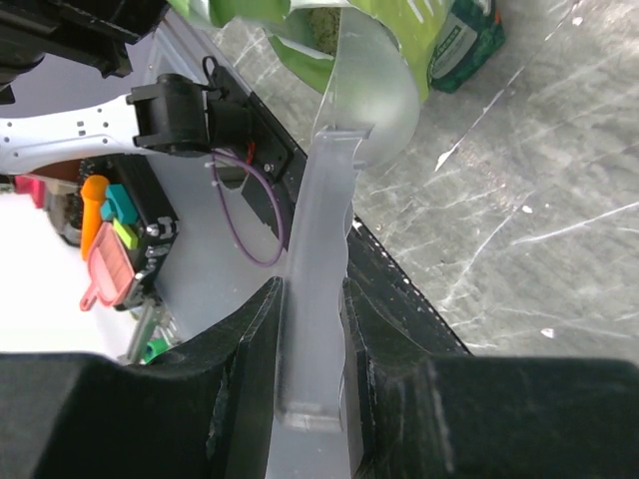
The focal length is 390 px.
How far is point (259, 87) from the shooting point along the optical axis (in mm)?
527

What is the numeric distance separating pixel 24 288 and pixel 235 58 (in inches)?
76.03

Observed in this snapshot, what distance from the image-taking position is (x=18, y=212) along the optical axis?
6.688ft

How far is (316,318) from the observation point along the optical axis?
13.5 centimetres

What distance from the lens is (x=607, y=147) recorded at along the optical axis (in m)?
0.284

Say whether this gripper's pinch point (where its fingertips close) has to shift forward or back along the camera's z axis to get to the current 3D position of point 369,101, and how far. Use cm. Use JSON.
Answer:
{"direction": "forward", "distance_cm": 3.1}

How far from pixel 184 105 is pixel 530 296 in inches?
15.91

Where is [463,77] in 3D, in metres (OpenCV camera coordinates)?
(0.116, -0.136, 0.330)

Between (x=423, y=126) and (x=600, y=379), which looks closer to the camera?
(x=600, y=379)

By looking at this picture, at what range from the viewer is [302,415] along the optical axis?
0.122 m

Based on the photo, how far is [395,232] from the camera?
0.418 m

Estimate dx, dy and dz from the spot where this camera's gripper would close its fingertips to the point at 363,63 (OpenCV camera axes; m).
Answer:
(0.022, -0.099, 0.031)

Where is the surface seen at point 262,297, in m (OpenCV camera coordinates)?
(-0.019, 0.018, 0.118)

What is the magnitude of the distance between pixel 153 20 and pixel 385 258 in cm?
30.3

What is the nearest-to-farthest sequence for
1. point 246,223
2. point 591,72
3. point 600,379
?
point 600,379 → point 591,72 → point 246,223

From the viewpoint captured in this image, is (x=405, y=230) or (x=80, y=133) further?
(x=80, y=133)

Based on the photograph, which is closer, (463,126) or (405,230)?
(463,126)

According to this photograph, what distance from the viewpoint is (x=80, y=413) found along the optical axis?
33 mm

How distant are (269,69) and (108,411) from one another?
531mm

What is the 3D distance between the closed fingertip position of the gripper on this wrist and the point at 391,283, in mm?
293

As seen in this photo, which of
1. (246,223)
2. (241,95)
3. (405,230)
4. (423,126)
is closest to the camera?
(423,126)

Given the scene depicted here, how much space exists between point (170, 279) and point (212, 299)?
148 millimetres

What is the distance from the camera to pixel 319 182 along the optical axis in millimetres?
161

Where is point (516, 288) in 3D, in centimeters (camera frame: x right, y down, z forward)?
(16.7, 4.5, 34.3)

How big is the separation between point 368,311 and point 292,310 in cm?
3.9

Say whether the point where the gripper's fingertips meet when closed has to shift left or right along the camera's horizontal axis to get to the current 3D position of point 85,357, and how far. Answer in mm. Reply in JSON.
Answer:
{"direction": "left", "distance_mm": 16}

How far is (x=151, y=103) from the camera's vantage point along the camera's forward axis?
0.434m
